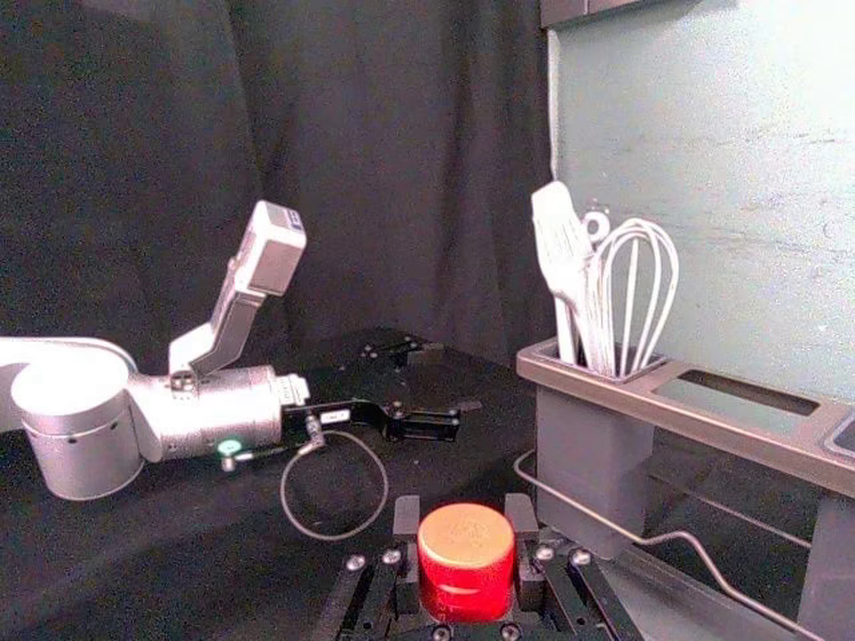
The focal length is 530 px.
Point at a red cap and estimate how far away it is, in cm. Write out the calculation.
Position in the image: (466, 558)
Endpoints: (418, 562), (515, 562)
Size in pixels = 515 - 418 = 97 px
Real size ~ 2.5 cm
Distance = focal length * real size / size in pixels = 530 * 2.5 / 97 = 13.7 cm
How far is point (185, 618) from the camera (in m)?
0.348
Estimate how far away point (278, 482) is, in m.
0.480
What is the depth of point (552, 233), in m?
0.295
